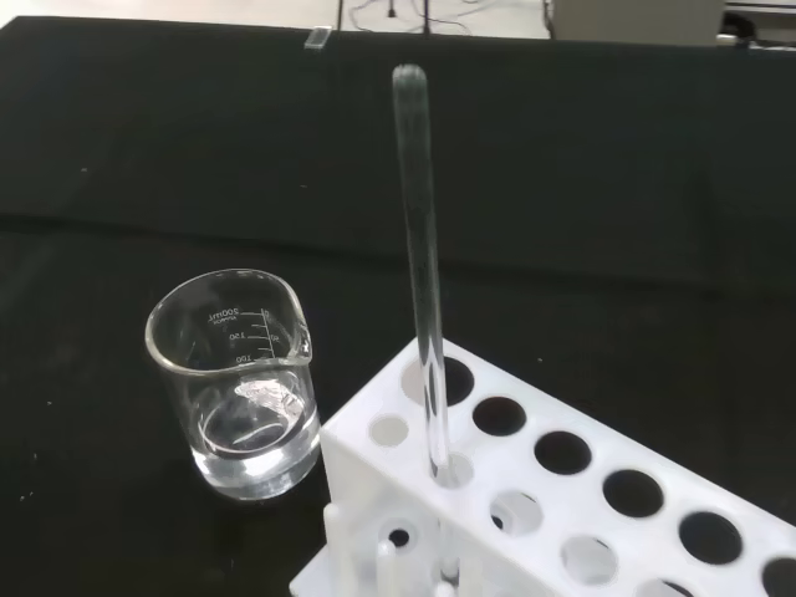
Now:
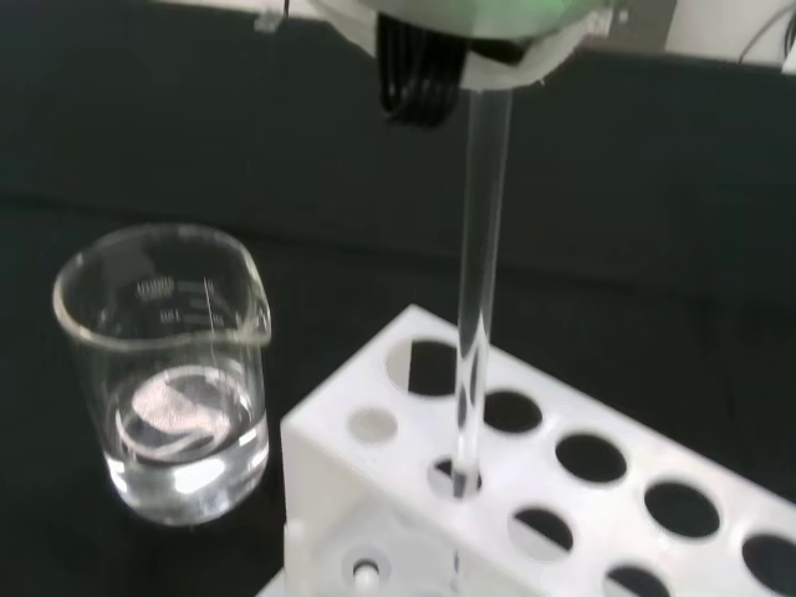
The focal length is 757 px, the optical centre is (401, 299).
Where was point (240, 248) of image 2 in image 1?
[286, 284]
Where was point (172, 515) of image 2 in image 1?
[245, 493]
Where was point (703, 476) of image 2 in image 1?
[655, 469]
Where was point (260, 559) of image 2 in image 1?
[314, 529]
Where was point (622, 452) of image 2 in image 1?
[590, 449]
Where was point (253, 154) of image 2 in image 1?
[308, 173]
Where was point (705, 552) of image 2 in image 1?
[647, 528]
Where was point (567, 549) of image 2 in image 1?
[537, 525]
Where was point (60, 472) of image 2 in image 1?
[158, 460]
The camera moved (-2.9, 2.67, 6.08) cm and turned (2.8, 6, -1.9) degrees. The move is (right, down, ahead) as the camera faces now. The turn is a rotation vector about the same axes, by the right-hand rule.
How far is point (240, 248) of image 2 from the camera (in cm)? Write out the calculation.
Match in image 1: (286, 284)
Lens distortion: small
With the camera's turn undone = (286, 284) rotated by (-2.8, -6, 1.9) degrees = (203, 316)
Disparity in y = 316 − 248 = 68 px
Pixels from centre = 316 − 299 = 17 px
Depth = (focal length × move down − pixels from centre × move ahead) / disparity = (757 × 2.67 − 17 × 6.08) / 68 = (2021.19 − 103.36) / 68 = 1917.83 / 68 = 28.2 cm
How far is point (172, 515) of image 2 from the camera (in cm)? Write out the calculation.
Match in image 1: (245, 493)
Lens distortion: small
With the camera's turn undone = (245, 493) rotated by (-2.8, -6, 1.9) degrees = (150, 532)
Disparity in x = 150 − 172 = -22 px
Pixels from centre = 150 − 401 = -251 px
Depth = (focal length × move right − pixels from centre × move ahead) / disparity = (757 × (-2.9) − (-251) × 6.08) / (-22) = (-2195.3 − (-1526.08)) / (-22) = -669.22 / (-22) = 30.4 cm
